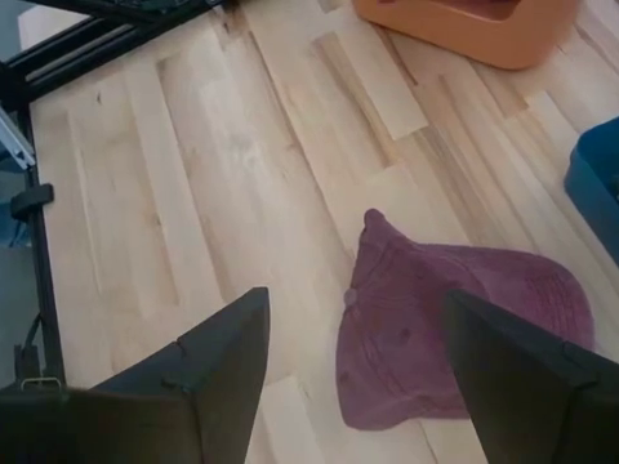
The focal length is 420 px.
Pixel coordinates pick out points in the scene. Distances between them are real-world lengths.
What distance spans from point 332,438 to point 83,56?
588 millimetres

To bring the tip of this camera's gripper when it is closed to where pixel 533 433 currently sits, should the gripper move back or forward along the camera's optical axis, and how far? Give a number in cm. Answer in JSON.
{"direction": "back", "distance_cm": 4.0}

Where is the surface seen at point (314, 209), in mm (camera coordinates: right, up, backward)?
(5, 24, -444)

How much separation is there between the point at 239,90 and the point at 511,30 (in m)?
0.307

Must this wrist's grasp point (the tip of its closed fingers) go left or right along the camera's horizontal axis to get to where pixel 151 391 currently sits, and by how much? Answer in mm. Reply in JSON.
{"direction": "left", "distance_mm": 35}

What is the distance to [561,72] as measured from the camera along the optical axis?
425mm

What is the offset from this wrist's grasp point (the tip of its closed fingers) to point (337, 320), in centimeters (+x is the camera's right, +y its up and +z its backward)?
(1.4, -6.6, -29.4)

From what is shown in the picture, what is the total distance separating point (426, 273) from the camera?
0.342 metres

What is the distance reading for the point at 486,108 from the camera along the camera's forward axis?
0.433 metres

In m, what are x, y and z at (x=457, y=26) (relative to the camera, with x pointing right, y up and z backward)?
(0.150, 0.209, -0.419)

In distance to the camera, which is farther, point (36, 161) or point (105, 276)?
point (36, 161)

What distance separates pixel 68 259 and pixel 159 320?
0.150m

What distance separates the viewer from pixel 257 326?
0.088 m

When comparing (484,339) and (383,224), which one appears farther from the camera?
(383,224)

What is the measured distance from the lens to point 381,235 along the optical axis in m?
0.367

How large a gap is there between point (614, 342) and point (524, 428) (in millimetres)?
352

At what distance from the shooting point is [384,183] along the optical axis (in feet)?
1.426

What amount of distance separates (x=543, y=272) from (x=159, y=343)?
37.4 cm

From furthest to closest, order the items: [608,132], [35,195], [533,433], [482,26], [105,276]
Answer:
[35,195] → [105,276] → [482,26] → [608,132] → [533,433]

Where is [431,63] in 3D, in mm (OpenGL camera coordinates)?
(137, 189, -466)

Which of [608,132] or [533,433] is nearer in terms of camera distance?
[533,433]

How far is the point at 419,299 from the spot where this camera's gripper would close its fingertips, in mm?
255

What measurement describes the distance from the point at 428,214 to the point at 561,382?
36.3 cm

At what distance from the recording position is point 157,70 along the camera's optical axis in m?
0.564

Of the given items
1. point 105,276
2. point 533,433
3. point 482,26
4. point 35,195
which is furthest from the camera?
point 35,195

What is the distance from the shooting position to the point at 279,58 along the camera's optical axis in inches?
20.47

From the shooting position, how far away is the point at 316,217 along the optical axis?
44.1cm
